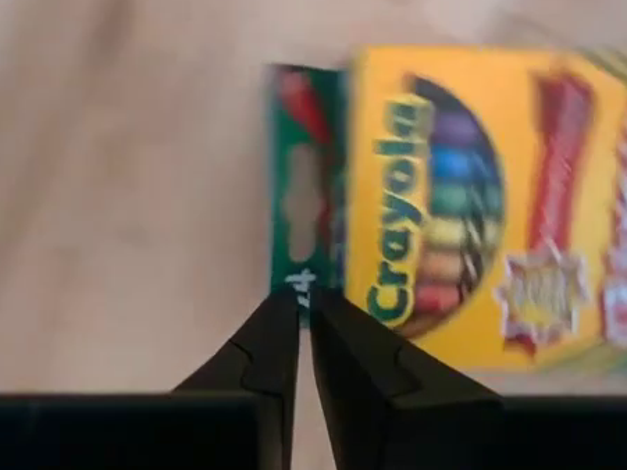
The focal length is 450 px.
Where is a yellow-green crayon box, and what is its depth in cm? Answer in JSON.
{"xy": [524, 212], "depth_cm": 11.3}
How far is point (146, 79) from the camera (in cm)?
12.0
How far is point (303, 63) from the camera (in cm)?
12.0
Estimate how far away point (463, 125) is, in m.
0.110
